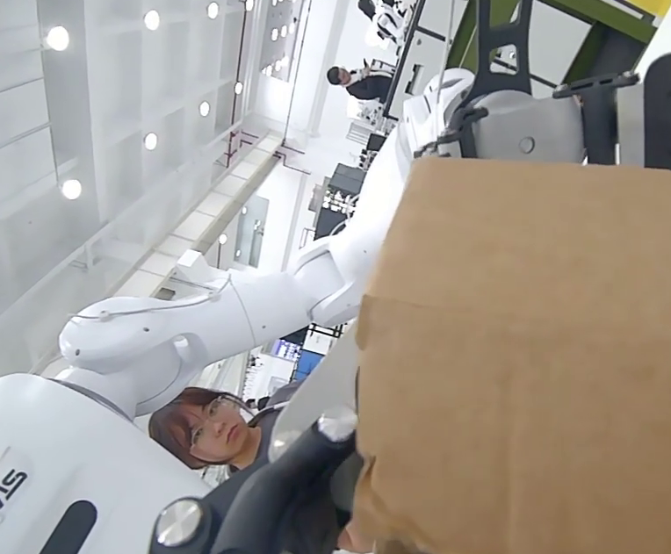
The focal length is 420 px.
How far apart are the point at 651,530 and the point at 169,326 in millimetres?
492

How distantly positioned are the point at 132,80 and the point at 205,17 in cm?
150.4

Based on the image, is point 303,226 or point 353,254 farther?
point 303,226

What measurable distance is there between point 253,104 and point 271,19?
1265 millimetres

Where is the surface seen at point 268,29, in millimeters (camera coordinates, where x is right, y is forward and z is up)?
(-1024, 6608, 3785)

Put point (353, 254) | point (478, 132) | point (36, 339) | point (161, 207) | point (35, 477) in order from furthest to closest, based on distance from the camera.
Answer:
point (161, 207), point (36, 339), point (353, 254), point (35, 477), point (478, 132)

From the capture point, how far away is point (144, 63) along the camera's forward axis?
5.22 metres

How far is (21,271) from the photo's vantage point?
15.174 feet

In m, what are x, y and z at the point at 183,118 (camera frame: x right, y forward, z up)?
(-2.110, 6.214, 2.230)

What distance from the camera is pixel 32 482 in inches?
12.18

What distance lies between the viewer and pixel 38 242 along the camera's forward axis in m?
4.74

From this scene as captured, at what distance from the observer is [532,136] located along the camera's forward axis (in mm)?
203

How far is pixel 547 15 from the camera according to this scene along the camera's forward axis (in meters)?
0.72

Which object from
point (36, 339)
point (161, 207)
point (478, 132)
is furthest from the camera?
point (161, 207)

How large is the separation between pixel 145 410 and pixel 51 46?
5.11 meters

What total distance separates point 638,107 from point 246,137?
24.360 feet

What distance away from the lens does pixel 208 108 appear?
6.60 metres

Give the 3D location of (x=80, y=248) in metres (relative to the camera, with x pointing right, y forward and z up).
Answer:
(-2.847, 5.066, 0.335)

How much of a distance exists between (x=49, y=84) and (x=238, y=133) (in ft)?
9.54

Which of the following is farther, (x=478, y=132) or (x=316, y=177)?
(x=316, y=177)

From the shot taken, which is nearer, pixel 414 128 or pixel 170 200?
pixel 414 128

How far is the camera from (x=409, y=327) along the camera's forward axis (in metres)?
0.07

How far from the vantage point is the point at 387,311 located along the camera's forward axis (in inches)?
2.73
